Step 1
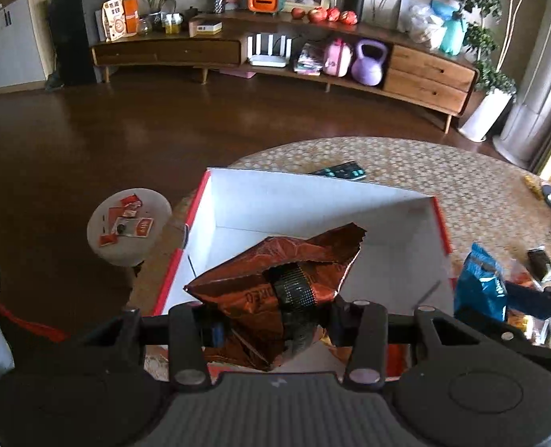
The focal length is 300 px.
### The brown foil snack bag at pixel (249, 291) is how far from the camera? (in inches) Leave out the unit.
4.2

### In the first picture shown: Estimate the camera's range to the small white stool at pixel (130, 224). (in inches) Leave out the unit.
30.6

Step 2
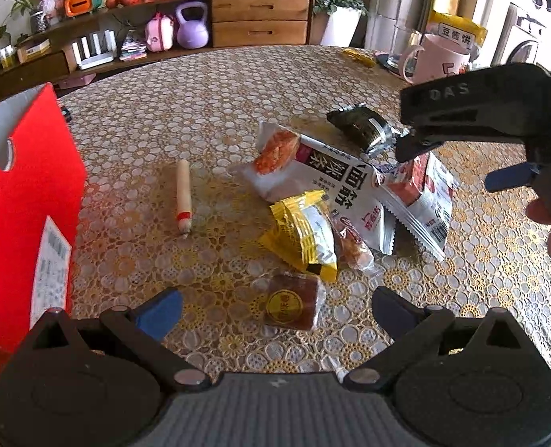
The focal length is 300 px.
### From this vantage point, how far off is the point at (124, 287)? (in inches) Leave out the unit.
7.3

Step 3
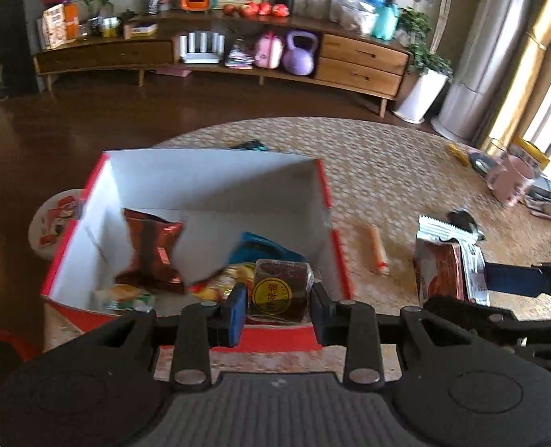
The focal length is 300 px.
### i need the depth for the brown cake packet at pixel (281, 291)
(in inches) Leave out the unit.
5.6

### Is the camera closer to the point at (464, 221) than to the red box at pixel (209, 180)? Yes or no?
no

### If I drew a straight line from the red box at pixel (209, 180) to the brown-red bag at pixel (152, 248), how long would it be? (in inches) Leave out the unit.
4.7

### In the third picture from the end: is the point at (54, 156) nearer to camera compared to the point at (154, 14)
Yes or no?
yes

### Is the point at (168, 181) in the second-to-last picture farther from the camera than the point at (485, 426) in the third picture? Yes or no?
yes

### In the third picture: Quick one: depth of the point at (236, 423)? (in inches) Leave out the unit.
1.9

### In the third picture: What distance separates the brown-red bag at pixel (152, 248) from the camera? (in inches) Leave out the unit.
12.1

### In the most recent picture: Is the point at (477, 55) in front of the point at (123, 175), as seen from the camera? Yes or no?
no

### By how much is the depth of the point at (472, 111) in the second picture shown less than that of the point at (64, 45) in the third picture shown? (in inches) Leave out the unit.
49.2

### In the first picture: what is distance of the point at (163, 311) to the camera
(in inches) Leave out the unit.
8.9

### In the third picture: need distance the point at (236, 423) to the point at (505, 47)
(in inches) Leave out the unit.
77.8

